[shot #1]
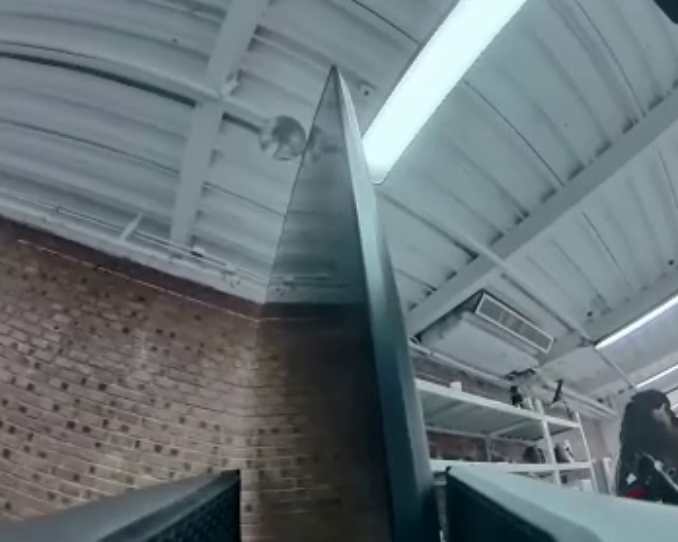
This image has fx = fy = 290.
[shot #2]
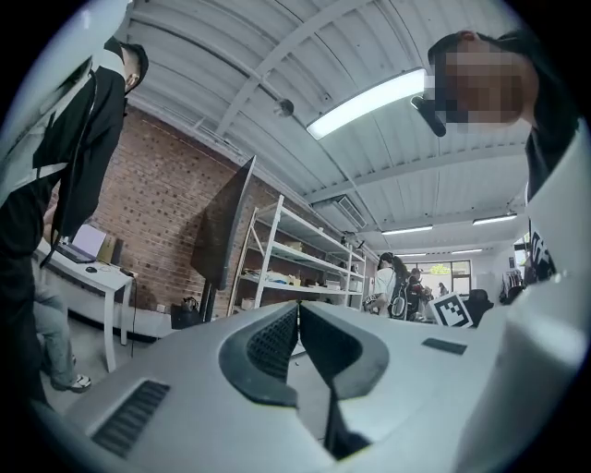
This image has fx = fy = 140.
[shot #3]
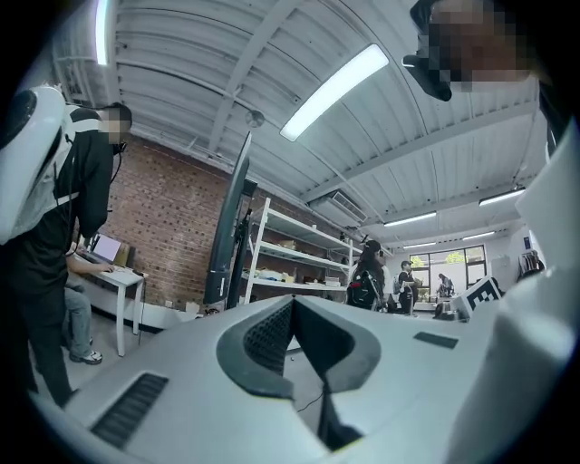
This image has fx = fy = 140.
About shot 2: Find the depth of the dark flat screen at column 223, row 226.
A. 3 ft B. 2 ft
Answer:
B
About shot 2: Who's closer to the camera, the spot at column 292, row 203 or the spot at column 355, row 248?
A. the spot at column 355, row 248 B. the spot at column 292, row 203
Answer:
B
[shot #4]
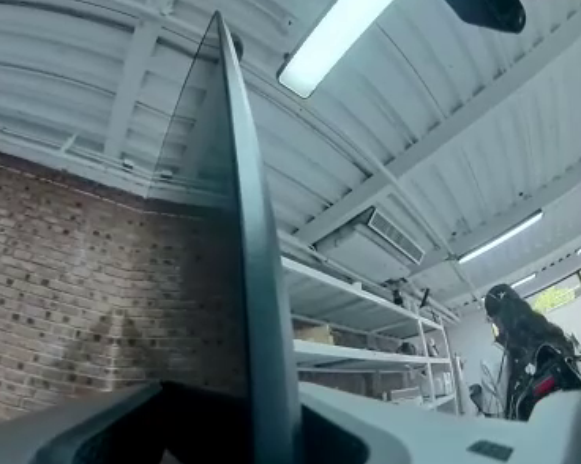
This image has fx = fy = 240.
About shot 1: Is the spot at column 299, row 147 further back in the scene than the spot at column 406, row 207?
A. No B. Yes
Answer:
A
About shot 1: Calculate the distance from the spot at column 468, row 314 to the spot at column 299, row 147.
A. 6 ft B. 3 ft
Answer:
A
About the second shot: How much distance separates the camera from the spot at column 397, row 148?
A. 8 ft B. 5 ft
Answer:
B
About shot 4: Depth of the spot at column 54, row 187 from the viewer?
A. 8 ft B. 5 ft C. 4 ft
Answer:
C
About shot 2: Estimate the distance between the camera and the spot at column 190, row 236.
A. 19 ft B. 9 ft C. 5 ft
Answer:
C
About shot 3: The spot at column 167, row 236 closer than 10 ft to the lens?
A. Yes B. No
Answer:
A
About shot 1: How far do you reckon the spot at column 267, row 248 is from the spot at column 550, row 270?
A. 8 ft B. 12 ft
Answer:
A
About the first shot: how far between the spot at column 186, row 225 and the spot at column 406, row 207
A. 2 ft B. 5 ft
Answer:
B
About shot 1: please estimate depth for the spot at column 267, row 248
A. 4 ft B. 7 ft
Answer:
B
